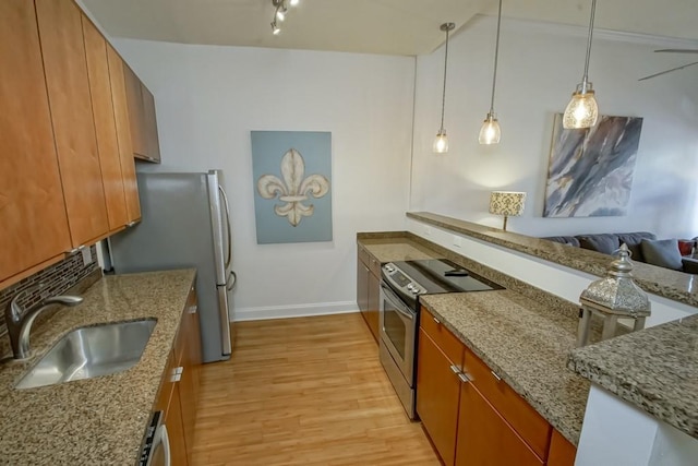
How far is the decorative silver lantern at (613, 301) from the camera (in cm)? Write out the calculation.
Edges: (625, 244), (578, 346)
Physical size ≈ 36.6 cm
Apparent size = √((625 - 578)² + (346 - 244)²) = 112 px
Focal length ≈ 310 px
Depth = focal length × physical size / apparent size = 310 × 36.6 / 112 = 101.3 cm
